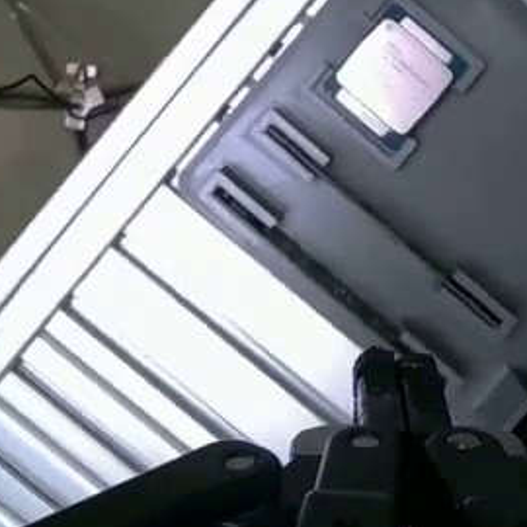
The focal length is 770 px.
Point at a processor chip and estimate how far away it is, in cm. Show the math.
Pixel: (395, 77)
Opposite edges: (358, 116), (430, 37)
Size in the image = sqrt((430 - 358)^2 + (116 - 37)^2) = 107 px
Actual size: about 4.8 cm
Distance from the camera = focal length * actual size / size in the image = 770 * 4.8 / 107 = 34.5 cm
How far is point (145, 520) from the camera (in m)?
0.088
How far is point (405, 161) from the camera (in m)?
0.356
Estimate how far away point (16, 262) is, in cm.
36.8
